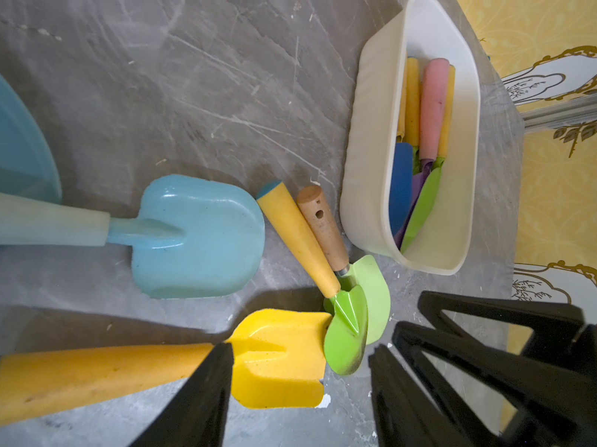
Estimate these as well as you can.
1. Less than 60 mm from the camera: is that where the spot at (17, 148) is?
no
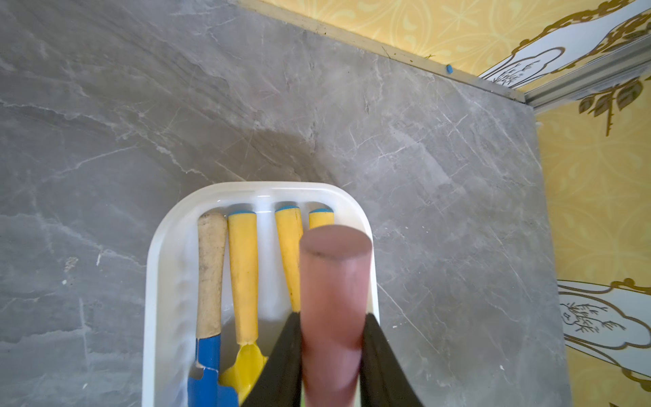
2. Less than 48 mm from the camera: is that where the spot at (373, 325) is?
no
